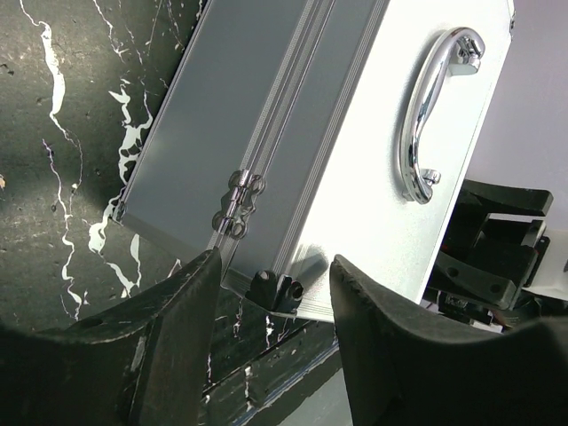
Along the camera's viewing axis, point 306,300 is 14.4 centimetres out.
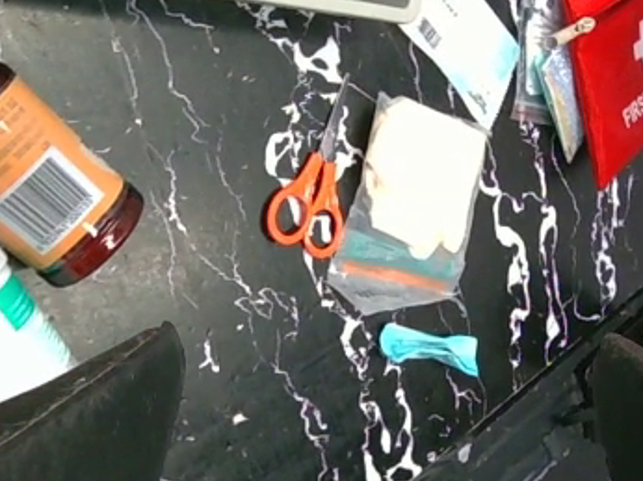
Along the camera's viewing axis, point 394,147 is 36.7 centimetres out.
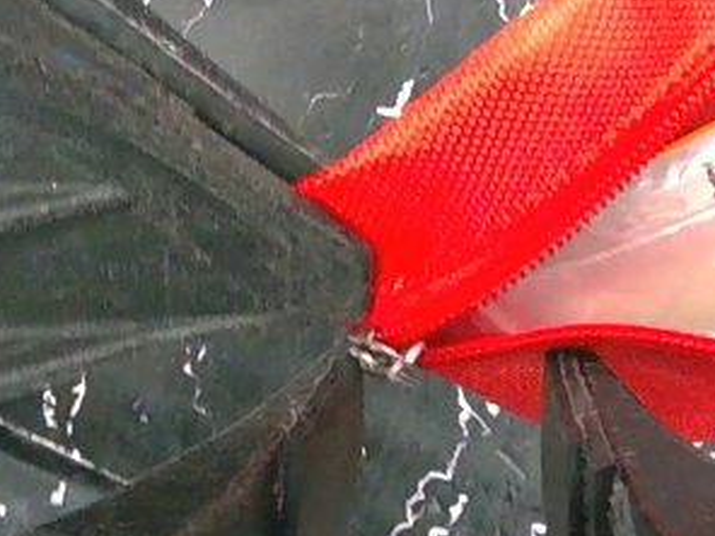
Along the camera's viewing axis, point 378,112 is 24.7 centimetres out.
